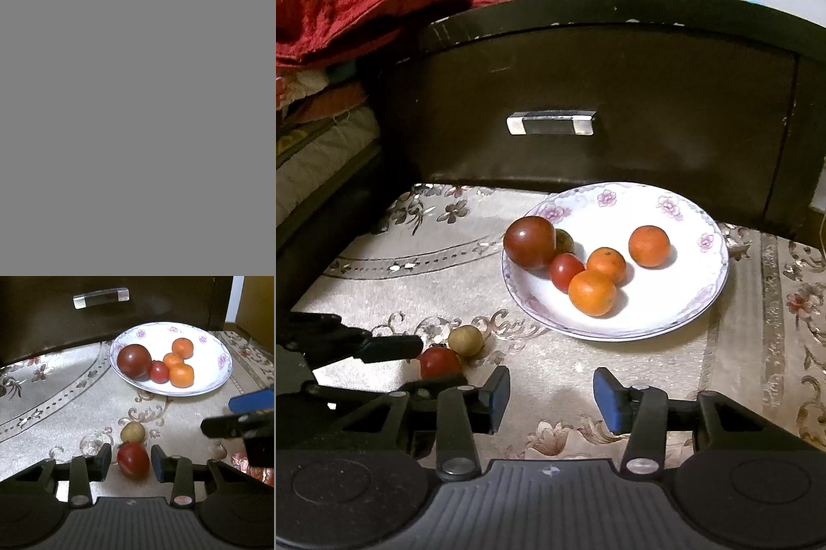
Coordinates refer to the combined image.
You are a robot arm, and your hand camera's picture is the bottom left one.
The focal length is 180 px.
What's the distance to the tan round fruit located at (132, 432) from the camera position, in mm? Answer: about 171mm
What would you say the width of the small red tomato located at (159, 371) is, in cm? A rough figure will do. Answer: about 3cm
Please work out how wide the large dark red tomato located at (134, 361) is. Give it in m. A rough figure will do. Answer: about 0.04m
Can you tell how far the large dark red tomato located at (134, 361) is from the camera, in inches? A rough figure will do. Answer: about 8in
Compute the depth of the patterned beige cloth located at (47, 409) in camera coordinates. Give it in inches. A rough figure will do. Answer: about 9in
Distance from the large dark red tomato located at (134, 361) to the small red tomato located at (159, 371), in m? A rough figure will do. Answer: about 0.04m
